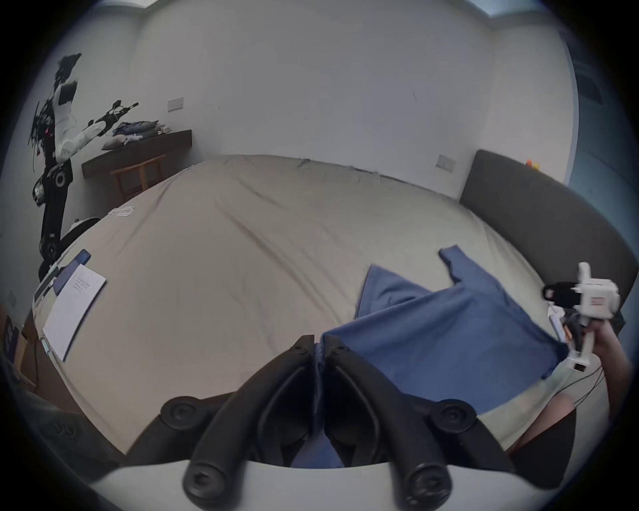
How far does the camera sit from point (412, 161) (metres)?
The depth is 1.19m.
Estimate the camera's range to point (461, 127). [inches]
About 37in.
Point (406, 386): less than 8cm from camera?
No.
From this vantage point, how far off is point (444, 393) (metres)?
Close to 0.18m.
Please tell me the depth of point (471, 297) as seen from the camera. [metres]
Depth: 0.32m.
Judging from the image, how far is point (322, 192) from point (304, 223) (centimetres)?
About 29cm apart.
